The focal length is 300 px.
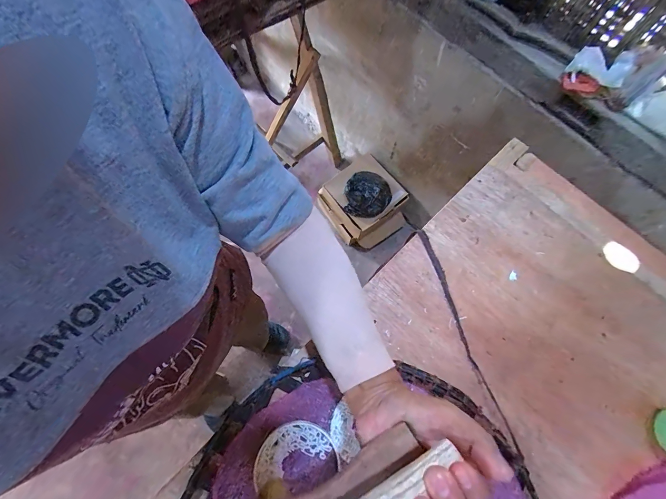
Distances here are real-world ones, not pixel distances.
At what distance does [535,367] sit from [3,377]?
19.29 inches

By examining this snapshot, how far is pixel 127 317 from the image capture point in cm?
23.5

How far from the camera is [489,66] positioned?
724mm

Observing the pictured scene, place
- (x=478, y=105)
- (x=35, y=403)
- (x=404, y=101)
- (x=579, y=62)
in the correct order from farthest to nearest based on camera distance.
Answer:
(x=404, y=101)
(x=478, y=105)
(x=579, y=62)
(x=35, y=403)

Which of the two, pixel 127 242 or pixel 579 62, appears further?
pixel 579 62

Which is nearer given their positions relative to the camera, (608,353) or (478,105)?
(608,353)

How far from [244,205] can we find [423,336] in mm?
267

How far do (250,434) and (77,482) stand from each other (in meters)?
1.168

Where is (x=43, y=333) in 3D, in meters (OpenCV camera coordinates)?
(-0.187, 0.054, 0.197)

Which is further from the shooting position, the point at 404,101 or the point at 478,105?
the point at 404,101

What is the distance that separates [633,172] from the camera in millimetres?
635

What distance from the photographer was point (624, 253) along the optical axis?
416mm

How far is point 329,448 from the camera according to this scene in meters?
0.327

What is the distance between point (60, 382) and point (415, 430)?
0.858 feet

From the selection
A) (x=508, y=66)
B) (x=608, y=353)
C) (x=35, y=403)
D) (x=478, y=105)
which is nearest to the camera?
(x=35, y=403)

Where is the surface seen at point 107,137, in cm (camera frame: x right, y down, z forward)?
(-12.8, -6.4, 17.3)

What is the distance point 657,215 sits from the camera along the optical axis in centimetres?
63.2

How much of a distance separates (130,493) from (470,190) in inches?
54.16

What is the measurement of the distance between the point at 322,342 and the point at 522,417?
0.263 m

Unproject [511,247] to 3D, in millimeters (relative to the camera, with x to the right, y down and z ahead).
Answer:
(245, -3, 417)

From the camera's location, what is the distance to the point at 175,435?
1.093 meters

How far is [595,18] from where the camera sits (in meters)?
0.575

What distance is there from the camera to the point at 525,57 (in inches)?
25.81
